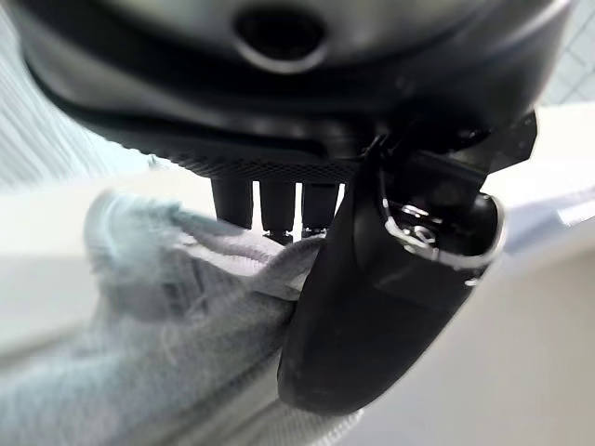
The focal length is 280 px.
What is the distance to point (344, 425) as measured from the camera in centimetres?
10.2

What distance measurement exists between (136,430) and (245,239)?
9.5cm

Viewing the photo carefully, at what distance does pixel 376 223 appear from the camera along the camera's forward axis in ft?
0.178

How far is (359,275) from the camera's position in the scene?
58 millimetres

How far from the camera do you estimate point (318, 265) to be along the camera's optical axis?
2.90 inches

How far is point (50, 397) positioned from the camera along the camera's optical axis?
127mm

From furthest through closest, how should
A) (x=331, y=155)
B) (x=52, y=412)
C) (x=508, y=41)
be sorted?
(x=52, y=412), (x=331, y=155), (x=508, y=41)

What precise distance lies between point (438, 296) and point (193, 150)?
62mm

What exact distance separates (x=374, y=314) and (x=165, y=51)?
61 mm

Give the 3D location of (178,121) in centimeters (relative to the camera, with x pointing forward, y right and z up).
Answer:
(5.6, -2.6, 2.2)

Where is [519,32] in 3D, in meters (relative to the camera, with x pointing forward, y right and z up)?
(0.041, 0.031, 0.030)

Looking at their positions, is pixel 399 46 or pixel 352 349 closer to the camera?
pixel 399 46

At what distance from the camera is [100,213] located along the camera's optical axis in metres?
0.160

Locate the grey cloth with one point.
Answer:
(168, 317)

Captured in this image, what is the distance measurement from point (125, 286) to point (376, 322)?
0.138 m

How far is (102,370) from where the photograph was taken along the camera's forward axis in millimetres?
130

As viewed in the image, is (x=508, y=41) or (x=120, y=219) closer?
(x=508, y=41)

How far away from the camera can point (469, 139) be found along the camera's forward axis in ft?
0.191
